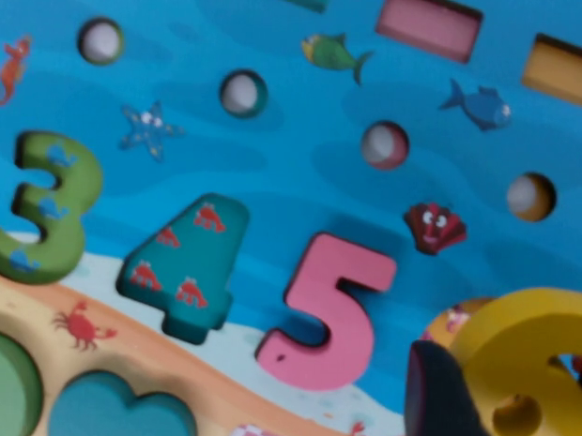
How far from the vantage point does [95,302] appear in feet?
0.50

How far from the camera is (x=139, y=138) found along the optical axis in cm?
15.5

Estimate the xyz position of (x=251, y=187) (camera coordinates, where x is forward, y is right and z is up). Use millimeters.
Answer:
(154, -11, 8)

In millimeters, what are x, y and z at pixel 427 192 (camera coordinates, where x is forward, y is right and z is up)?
(153, 37, 7)

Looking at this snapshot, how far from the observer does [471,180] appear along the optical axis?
0.15 meters

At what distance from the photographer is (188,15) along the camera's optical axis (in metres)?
0.16

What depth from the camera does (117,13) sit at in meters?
0.16

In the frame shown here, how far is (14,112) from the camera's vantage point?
0.16 meters

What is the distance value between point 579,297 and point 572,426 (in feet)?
0.08

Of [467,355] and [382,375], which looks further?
[382,375]

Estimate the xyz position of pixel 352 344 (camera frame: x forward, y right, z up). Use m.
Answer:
(0.148, 0.016, -0.033)

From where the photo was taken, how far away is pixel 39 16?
0.514ft

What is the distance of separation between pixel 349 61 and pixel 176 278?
0.249 ft

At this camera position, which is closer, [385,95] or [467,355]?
[467,355]

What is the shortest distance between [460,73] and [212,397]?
10.9 centimetres

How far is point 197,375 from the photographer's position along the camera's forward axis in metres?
0.15

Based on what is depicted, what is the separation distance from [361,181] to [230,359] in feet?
0.20

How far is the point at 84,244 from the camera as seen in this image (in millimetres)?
155

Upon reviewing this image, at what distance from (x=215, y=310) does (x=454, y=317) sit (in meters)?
0.06

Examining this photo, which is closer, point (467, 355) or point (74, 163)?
point (467, 355)

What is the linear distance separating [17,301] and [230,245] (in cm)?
6.0
